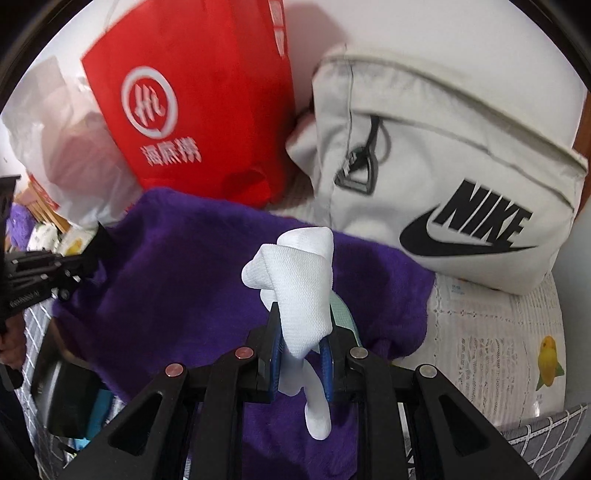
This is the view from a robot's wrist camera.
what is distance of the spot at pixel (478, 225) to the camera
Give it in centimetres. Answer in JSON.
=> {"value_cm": 13.8}
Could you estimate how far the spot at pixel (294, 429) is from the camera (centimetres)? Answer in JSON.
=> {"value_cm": 12.5}
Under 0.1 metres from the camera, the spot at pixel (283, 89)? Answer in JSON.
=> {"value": false}
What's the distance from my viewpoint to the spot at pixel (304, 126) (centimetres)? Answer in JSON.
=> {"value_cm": 20.4}
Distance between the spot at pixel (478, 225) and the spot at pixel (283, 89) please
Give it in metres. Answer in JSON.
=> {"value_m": 0.227}
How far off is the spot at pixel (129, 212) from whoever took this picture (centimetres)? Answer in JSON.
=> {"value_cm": 24.2}
